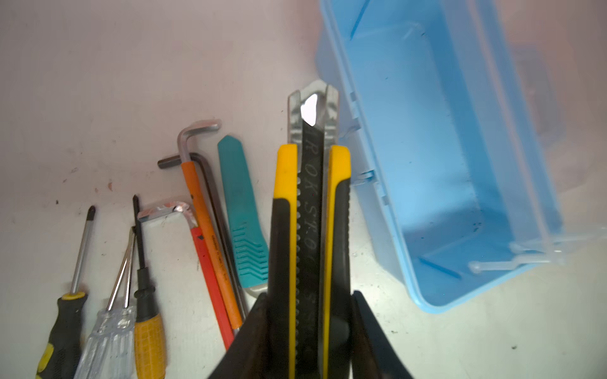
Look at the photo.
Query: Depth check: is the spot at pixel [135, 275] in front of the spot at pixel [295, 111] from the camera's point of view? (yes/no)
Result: no
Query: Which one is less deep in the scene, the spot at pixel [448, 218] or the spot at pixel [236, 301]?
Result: the spot at pixel [236, 301]
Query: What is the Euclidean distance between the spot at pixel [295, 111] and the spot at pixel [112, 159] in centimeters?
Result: Around 22.6 centimetres.
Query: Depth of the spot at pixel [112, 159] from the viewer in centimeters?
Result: Maybe 20.8 centimetres.
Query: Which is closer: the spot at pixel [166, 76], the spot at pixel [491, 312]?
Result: The spot at pixel [166, 76] is in front.
